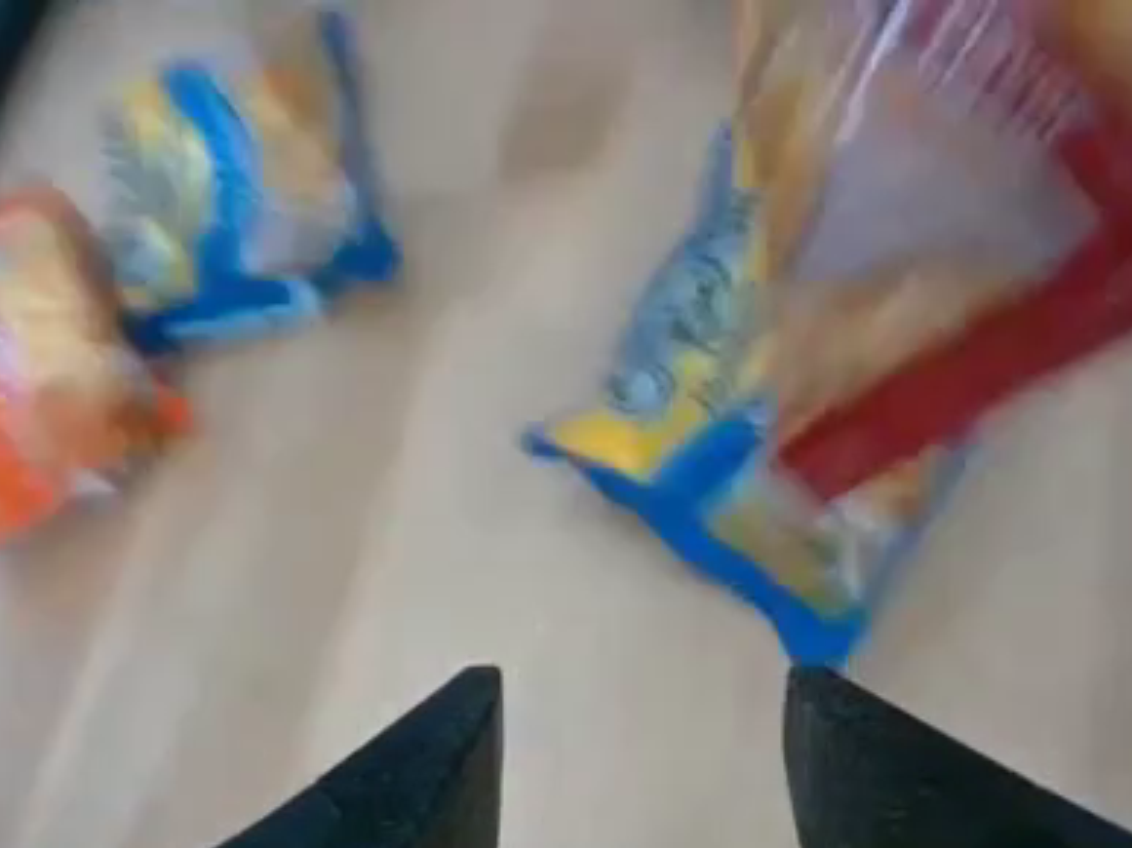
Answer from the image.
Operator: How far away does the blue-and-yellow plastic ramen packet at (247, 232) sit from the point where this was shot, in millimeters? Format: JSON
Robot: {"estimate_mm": 361}
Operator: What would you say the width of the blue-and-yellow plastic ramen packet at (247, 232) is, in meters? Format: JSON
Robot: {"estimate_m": 0.103}
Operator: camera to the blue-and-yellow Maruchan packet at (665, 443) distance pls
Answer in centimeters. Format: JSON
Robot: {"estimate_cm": 28.6}
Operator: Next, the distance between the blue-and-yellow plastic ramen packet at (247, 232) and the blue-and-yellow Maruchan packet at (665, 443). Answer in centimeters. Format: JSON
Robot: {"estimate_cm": 19.0}
